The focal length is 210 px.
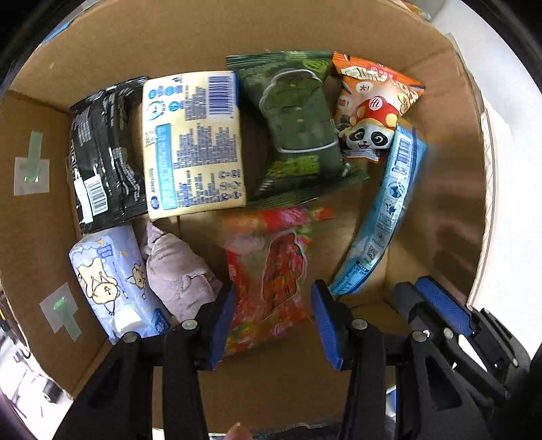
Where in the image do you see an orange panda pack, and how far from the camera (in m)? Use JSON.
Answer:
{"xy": [369, 112], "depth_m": 0.115}

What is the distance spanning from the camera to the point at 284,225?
13.1cm

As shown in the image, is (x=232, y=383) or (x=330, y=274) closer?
(x=232, y=383)

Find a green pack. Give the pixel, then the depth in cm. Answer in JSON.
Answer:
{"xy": [297, 129], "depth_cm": 10.5}

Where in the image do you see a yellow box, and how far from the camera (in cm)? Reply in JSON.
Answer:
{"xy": [193, 146], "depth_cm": 10.4}

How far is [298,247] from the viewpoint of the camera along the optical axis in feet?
0.45

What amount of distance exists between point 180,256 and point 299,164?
9.5 centimetres

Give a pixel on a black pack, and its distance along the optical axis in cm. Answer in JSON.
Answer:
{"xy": [102, 159], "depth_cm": 10.8}

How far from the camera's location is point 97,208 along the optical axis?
12.0 centimetres

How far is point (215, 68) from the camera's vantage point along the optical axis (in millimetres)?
120

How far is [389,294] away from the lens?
19.5 cm

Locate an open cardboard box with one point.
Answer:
[34, 237]

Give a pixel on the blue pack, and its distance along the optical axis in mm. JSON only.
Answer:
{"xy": [389, 210], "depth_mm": 132}

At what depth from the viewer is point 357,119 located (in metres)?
0.12

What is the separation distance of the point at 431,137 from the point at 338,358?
16.8 cm

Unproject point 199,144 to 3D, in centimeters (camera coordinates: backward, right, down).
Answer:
(-10.4, -4.1, -4.8)

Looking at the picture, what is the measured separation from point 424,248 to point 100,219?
270 millimetres

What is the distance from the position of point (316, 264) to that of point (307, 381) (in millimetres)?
99

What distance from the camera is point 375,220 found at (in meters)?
0.14

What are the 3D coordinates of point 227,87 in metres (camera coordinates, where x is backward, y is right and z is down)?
(-0.101, -0.027, -0.086)

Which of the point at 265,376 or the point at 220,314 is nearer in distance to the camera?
the point at 220,314

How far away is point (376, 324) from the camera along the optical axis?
0.17 meters

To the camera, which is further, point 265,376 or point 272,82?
point 265,376
